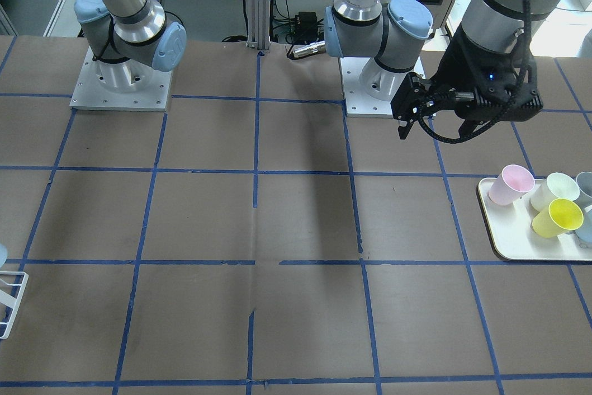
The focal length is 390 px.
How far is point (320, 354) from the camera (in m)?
0.764
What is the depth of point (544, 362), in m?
0.772
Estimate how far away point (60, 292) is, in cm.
80.0
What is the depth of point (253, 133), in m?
1.029
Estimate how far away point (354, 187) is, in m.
0.960
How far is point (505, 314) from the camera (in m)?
0.825
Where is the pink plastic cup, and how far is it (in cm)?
(514, 180), 94.0 cm
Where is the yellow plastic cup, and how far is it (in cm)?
(562, 215), 89.1 cm
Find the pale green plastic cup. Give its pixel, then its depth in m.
(560, 186), 0.923 m
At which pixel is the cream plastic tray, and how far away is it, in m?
(512, 235), 0.910 m
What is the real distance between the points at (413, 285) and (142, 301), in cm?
57.4
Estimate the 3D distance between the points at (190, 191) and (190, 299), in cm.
26.4
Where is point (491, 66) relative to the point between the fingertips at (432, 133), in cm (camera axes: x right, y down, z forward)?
0.3, -4.3, -15.5
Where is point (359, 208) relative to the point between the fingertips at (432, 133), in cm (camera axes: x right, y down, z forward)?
-3.7, 11.4, 36.6
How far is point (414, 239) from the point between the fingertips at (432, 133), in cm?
38.6
